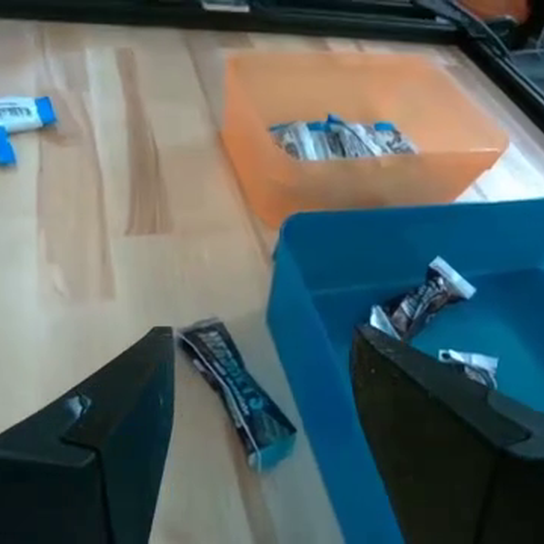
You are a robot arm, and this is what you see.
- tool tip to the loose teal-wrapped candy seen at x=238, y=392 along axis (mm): 109
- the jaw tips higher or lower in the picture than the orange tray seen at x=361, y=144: lower
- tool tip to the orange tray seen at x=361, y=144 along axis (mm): 303
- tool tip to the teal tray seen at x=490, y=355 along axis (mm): 174
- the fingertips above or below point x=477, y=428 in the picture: above
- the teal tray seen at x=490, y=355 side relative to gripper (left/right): right
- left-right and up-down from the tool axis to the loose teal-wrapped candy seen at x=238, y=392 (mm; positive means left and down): [6, 85]
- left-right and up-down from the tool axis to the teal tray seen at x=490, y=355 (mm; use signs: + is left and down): [-154, 104]
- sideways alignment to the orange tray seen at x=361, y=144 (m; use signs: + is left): -0.094
